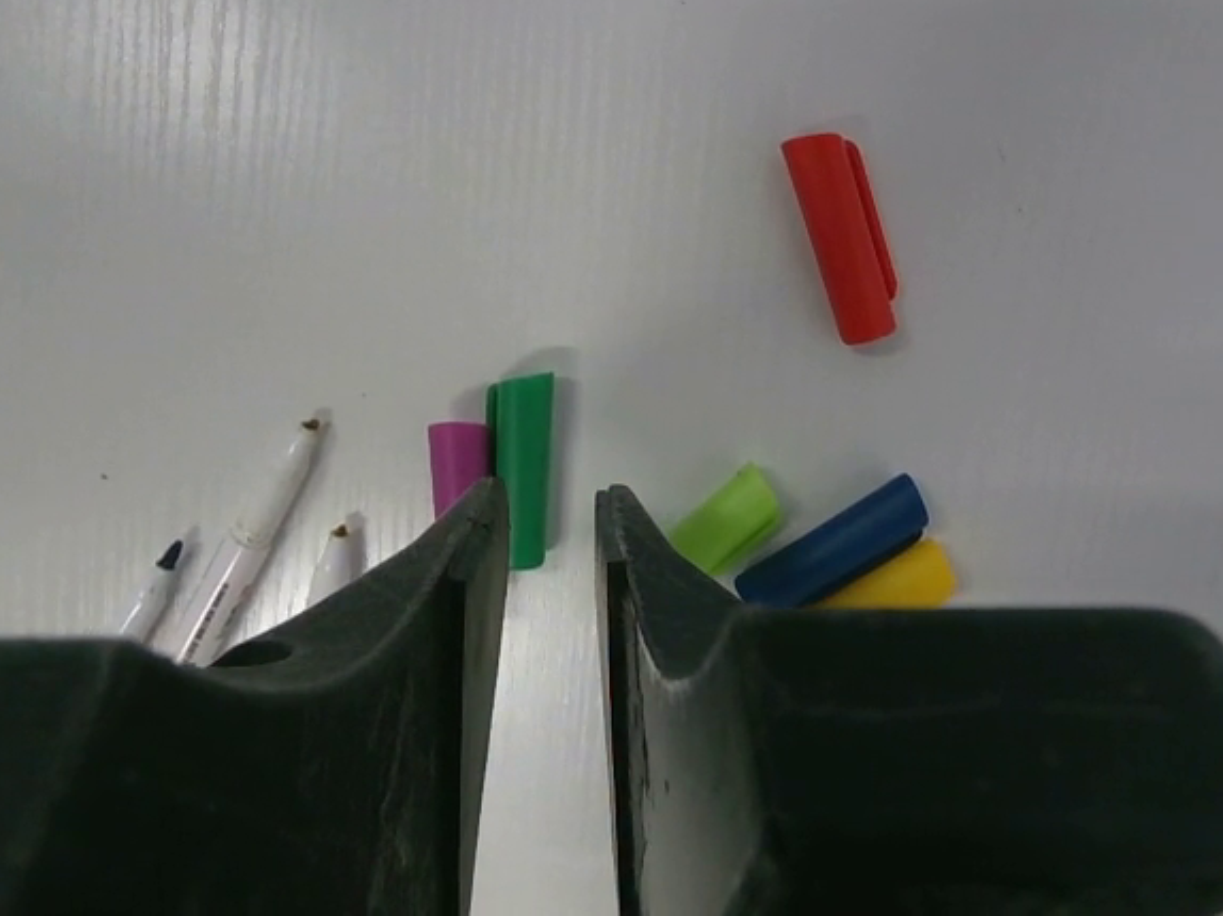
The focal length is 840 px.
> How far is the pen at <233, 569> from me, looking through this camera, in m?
~0.183 meters
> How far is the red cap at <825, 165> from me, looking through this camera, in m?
~0.159 meters
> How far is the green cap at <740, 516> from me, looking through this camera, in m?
~0.169 meters
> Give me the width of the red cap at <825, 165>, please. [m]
~0.014 meters
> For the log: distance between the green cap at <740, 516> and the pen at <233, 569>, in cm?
~11.0 centimeters
